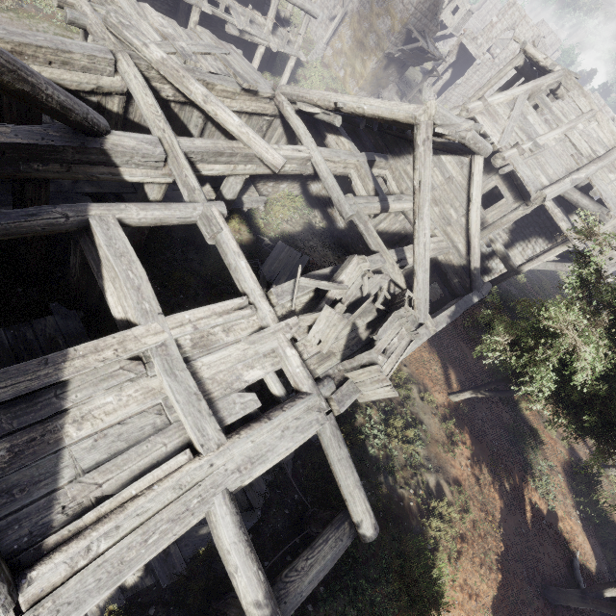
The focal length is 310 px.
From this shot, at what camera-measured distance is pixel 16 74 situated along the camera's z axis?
12.1 feet

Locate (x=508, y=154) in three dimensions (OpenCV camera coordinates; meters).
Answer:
(8.13, -6.22, 12.48)

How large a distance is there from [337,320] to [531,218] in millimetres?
16839

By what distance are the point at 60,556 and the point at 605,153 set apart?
20.9 m

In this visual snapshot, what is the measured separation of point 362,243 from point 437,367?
6.77 metres

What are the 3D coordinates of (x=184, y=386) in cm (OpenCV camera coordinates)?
(-191, 121, 475)

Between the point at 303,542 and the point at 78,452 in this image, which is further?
the point at 303,542

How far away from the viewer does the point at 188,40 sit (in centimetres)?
871

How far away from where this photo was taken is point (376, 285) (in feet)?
27.2

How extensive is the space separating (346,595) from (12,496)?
687cm

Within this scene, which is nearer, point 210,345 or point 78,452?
point 78,452

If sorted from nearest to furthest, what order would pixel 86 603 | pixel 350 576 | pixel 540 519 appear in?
pixel 86 603
pixel 350 576
pixel 540 519

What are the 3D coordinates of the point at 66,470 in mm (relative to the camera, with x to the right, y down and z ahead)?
(-2957, 1989, 3777)

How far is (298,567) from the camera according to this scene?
17.4 feet

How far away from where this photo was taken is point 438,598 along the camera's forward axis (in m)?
6.95

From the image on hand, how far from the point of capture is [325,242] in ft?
52.0

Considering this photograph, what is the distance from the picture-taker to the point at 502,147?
12664mm

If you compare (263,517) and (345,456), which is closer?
(345,456)

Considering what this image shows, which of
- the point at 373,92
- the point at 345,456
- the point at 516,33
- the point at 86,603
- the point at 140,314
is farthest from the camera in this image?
the point at 516,33

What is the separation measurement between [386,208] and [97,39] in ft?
28.9

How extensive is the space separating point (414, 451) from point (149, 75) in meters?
12.8

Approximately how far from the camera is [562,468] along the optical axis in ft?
45.0

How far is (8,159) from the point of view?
197 inches
